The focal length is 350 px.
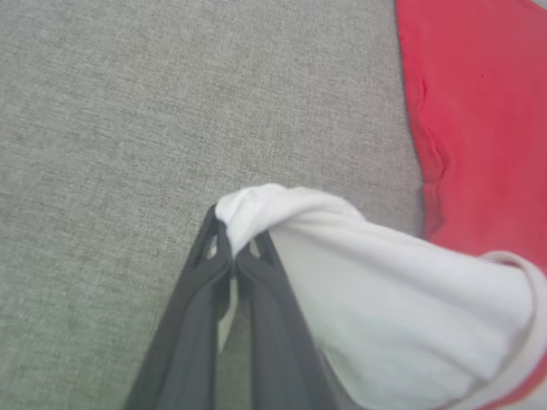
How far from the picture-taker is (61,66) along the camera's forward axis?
0.14 metres

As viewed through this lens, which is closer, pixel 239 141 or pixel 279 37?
pixel 239 141

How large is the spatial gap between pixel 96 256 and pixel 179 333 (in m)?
0.07

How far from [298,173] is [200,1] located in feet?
0.36

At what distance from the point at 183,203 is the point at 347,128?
0.280ft

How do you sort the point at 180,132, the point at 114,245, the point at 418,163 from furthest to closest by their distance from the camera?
the point at 418,163 → the point at 180,132 → the point at 114,245

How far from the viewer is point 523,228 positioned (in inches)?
6.78

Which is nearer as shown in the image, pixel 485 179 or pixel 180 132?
pixel 180 132

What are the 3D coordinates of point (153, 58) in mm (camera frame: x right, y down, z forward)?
(-55, -67, 153)

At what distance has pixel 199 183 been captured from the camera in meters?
0.14

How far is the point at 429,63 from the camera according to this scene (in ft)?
0.67

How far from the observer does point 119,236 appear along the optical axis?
0.12 m

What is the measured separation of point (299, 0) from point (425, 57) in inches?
3.18

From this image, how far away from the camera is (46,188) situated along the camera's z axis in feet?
0.39

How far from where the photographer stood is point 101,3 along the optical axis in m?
0.16

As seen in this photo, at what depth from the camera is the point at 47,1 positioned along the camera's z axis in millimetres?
151

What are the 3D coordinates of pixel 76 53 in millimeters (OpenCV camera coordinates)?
(-87, -67, 143)

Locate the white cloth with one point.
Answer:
(406, 306)
